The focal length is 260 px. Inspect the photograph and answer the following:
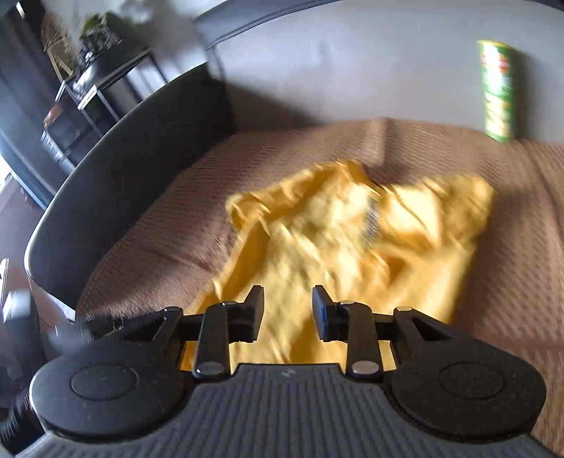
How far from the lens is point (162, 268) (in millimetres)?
463

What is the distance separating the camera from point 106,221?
0.58 metres

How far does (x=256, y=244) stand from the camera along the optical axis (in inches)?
15.19

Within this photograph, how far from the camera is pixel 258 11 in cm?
47.8

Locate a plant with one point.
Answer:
[93,27]

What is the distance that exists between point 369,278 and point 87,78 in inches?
42.48

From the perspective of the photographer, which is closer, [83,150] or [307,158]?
[307,158]

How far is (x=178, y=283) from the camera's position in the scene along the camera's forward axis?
1.388 ft

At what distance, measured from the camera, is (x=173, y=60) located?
2.533ft

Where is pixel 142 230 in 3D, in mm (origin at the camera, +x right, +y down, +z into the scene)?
(-355, -1, 587)

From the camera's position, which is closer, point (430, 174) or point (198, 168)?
point (430, 174)

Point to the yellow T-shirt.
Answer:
(353, 247)

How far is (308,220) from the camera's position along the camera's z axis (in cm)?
39.8

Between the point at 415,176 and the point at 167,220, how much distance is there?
525 millimetres

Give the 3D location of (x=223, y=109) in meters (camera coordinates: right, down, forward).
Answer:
(-0.188, -0.371, 0.730)

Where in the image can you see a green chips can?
(497, 92)

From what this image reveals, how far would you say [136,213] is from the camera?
0.63 m

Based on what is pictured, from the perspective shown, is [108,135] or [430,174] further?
[108,135]

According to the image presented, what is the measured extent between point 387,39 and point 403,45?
1.42 inches

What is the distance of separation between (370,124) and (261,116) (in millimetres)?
316
